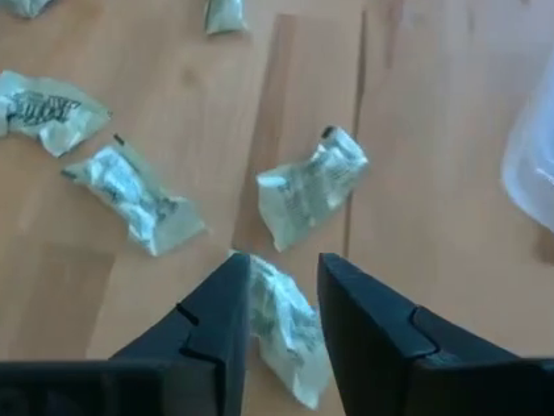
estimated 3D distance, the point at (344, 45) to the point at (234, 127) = 71mm
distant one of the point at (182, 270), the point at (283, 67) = The point at (283, 67)
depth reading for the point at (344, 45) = 211mm
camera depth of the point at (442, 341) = 66mm
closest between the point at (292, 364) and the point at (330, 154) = The point at (292, 364)
